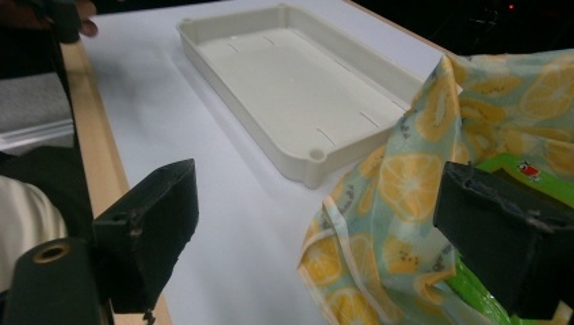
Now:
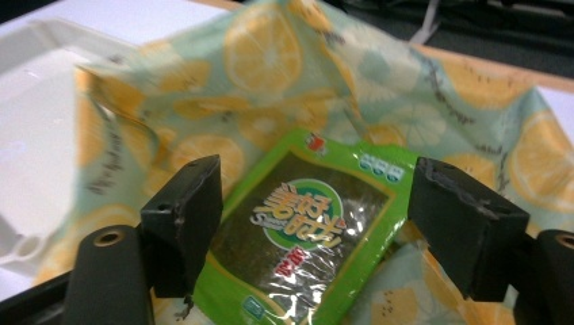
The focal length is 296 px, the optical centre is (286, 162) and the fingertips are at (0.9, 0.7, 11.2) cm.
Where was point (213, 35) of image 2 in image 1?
[534, 64]
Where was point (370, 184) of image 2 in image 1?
out of view
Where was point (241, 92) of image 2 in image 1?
[513, 109]
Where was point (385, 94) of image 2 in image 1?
out of view
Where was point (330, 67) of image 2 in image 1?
out of view
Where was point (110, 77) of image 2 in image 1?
[461, 68]
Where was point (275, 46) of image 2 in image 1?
[567, 86]
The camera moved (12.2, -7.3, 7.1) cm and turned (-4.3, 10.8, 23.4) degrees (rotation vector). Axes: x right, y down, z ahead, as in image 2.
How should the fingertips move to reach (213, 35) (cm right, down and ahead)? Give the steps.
Same point in image 1: (534, 64)
Lens distortion: small
Corrected for the turn = (534, 64) rotated by (4.3, -10.8, -23.4) degrees = (403, -22)
Shift in x = 403 - 213 = 190 px
Pixels from centre = 403 - 286 = 117 px
Depth = (focal length × move right - pixels from centre × move ahead) / shift = (296 × 12.2 - 117 × 7.1) / 190 = (3611.2 - 830.7) / 190 = 2780.5 / 190 = 14.6 cm
Right of the camera = (x - centre x) × depth / focal length = (213 - 286) × 14.6 / 296 = -3.6 cm
Down from the camera = (y - centre y) × depth / focal length = (35 - 162) × 14.6 / 296 = -6.3 cm
From the fingertips = (right, down, depth) - fingertips = (-3.6, -6.3, 14.6) - (0.9, 0.7, 11.2) = (-4.5, -7.0, 3.4) cm
Between the fingers? no
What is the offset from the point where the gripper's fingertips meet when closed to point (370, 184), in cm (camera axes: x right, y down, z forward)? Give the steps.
Same point in image 1: out of view, so can't triangulate
Depth by eye ≈ 18.2 cm
Right of the camera = (x - centre x) × depth / focal length = (370 - 286) × 18.2 / 296 = 5.2 cm
Down from the camera = (y - centre y) × depth / focal length = (184 - 162) × 18.2 / 296 = 1.4 cm
From the fingertips = (right, down, depth) - fingertips = (5.2, 1.4, 18.2) - (0.9, 0.7, 11.2) = (4.3, 0.7, 7.0) cm
Between the fingers? no
